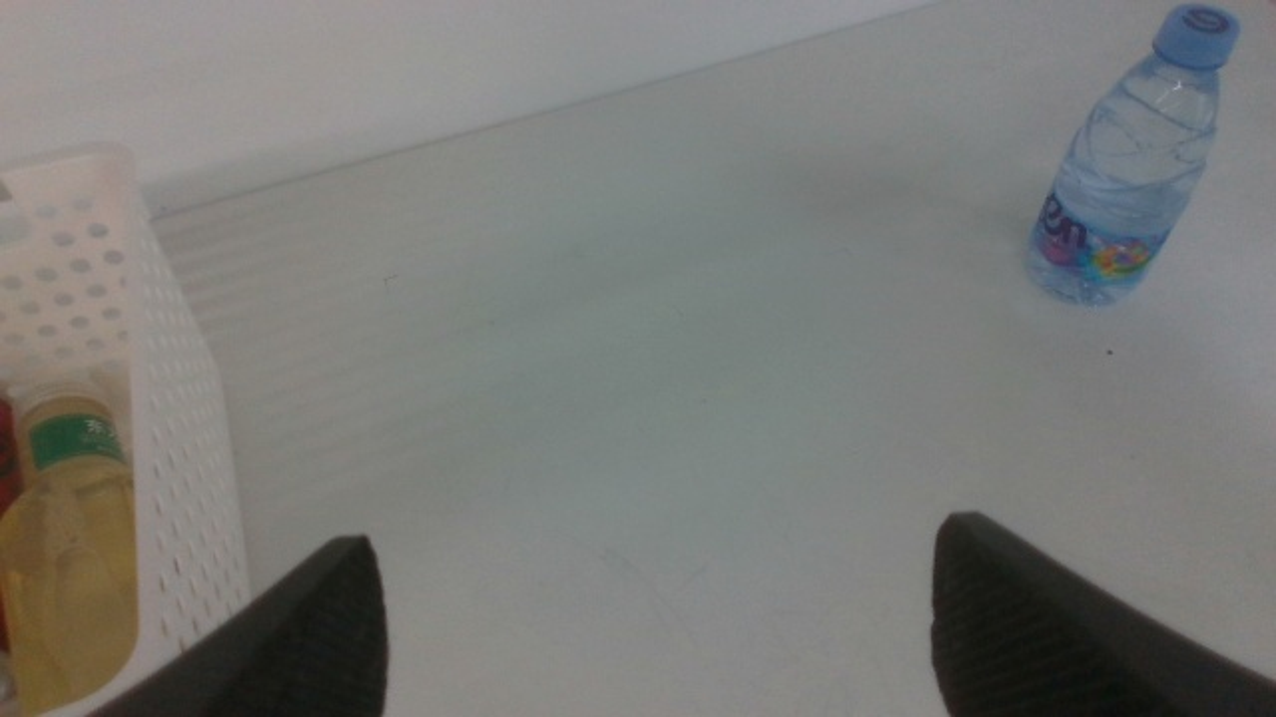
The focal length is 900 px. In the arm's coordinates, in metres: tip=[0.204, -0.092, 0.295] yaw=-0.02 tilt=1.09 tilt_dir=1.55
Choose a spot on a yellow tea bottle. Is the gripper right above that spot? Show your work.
Yellow tea bottle: at (60, 558)
Spot straight below the gripper: below the image
Gap right in the image ≈ -0.226 m
Gap up in the image ≈ 0.122 m
Image right, in the arm's axes = (cos(yaw), sin(yaw)) = (cos(-0.02), sin(-0.02)) = (1.000, -0.020)
Image up, in the arm's axes = (-sin(yaw), cos(yaw)) = (0.020, 1.000)
Move = gap right * image right + gap up * image up = -0.226 * (1.000, -0.020) + 0.122 * (0.020, 1.000) = (-0.224, 0.127) m
Goal = tip + move = (0.204, -0.092) + (-0.224, 0.127) = (-0.020, 0.035) m
Length of the move = sqrt((-0.224)^2 + 0.127^2) = 0.257 m
Lined up (within 0.02 m)? 0.257 >= 0.02, so no
